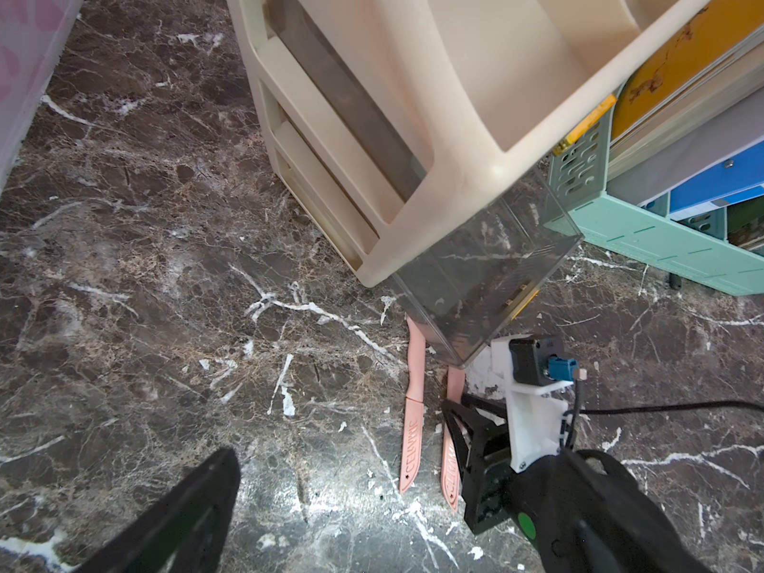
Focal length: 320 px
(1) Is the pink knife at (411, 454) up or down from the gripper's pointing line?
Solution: down
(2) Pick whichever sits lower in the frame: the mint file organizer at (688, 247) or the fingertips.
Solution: the fingertips
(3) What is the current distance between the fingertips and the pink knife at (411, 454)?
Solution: 259 millimeters
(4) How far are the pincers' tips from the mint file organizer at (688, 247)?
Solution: 443 millimeters
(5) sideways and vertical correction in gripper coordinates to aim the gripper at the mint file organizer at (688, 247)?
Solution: right: 338 millimeters, down: 41 millimeters
